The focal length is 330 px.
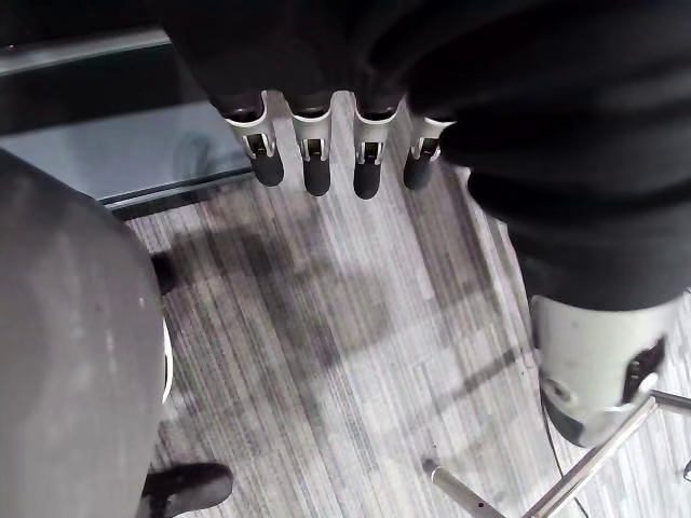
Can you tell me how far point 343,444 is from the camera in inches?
25.01

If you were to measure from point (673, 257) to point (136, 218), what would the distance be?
2.038ft

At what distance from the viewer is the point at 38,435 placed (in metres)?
0.110

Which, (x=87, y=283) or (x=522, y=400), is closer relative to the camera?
(x=87, y=283)

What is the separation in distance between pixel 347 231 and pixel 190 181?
30.3 cm

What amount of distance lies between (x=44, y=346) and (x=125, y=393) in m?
0.050

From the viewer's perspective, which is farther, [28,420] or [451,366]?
[451,366]

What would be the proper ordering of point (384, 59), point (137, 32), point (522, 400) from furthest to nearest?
point (522, 400)
point (137, 32)
point (384, 59)

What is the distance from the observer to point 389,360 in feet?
2.215

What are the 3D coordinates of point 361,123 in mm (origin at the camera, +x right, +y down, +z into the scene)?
(2, -56, 128)

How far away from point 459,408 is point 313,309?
1.323 feet

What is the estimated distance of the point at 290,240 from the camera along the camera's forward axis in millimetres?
612

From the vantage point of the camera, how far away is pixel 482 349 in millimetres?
760

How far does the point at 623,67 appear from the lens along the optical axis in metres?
0.045

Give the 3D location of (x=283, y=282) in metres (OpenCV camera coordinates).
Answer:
(-0.132, 0.025, 0.605)

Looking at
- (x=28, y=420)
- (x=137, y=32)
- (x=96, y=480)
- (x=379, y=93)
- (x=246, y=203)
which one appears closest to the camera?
(x=379, y=93)

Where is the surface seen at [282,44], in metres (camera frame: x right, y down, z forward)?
(-0.015, -0.046, 0.068)

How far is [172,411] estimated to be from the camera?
21.11 inches

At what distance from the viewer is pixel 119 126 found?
1.291 ft

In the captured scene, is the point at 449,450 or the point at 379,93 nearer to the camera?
the point at 379,93

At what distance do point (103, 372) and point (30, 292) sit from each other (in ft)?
0.151

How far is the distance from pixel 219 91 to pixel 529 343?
0.892 metres

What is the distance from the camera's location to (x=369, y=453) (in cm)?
65.3
